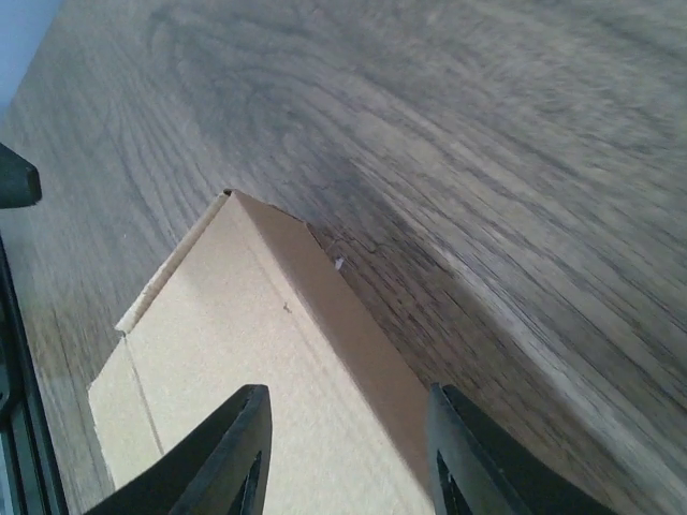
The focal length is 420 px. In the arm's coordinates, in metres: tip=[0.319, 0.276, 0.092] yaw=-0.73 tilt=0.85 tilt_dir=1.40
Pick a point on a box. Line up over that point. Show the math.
Box: pixel (249, 303)
Where the gripper would land: (453, 392)
Gap right in the picture ≈ -0.056 m
Gap up in the picture ≈ 0.031 m
Picture right, in the arm's axes = (cos(yaw), sin(yaw)) = (cos(-0.73), sin(-0.73)) = (0.745, -0.667)
Picture up, in the arm's axes = (-sin(yaw), cos(yaw)) = (0.667, 0.745)
Move = gap right × picture right + gap up × picture up = -0.056 × (0.745, -0.667) + 0.031 × (0.667, 0.745) = (-0.021, 0.060) m
Target = tip + move = (0.319, 0.276) + (-0.021, 0.060) = (0.298, 0.336) m
Length of the move = √((-0.021)² + 0.060²) = 0.064 m
Lined up before the move (within 0.02 m)? 0.064 ≥ 0.02, so no
